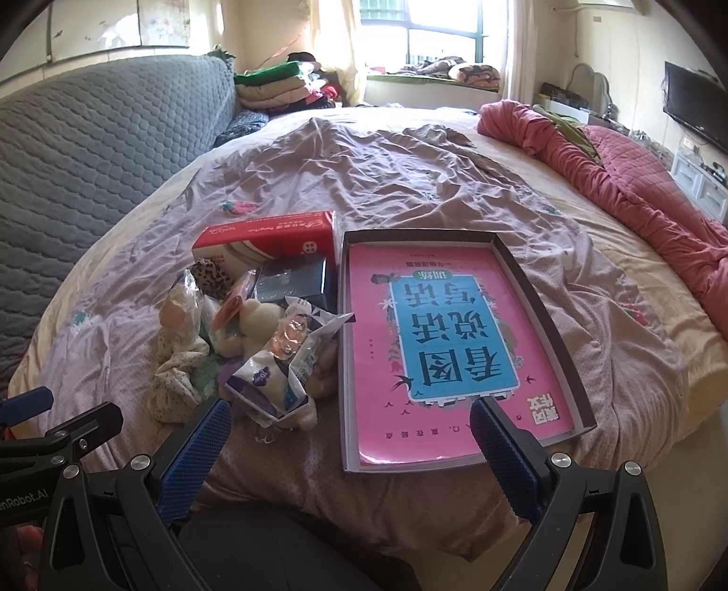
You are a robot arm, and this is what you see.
nearer item, point <129, 408> vs point <511, 450> ... Point <511, 450>
camera range to point <419, 194> ... 55.9 cm
camera distance point <243, 230> minus point <319, 408> ... 8.7 cm
real distance point <439, 503> to point <497, 524> ... 7.4 cm
